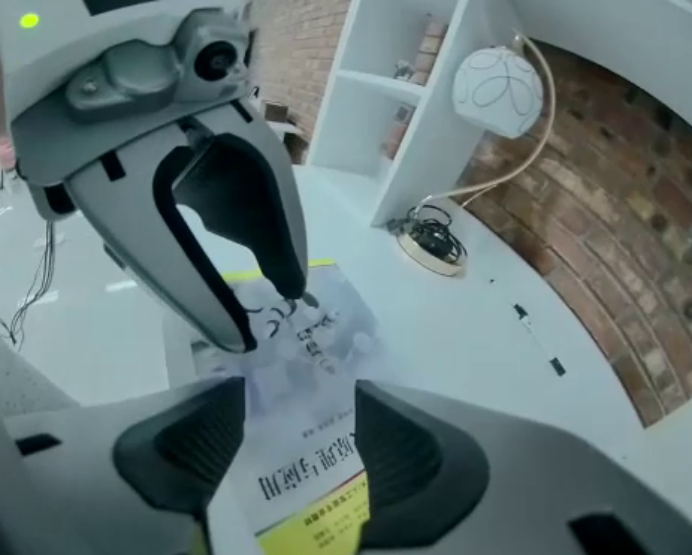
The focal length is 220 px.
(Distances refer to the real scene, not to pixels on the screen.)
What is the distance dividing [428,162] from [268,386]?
429 mm

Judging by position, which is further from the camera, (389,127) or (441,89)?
(389,127)

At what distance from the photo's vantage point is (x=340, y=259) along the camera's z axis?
331 millimetres

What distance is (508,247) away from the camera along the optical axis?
1.458 feet

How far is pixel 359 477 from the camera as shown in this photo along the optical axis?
136 mm

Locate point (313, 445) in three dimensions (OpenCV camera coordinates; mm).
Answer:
(-19, 122, 142)

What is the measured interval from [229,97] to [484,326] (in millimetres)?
431

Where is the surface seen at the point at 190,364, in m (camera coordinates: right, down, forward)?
(-0.125, 0.074, 0.152)

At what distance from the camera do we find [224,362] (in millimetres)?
159

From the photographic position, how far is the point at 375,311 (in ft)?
0.931

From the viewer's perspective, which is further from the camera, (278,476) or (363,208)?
(363,208)

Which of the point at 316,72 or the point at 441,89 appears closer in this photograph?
the point at 441,89

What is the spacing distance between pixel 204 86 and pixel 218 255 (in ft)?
0.682

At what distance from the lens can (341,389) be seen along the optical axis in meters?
0.182

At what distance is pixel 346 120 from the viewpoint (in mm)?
515

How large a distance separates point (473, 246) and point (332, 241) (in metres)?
0.336

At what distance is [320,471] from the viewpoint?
0.427 ft
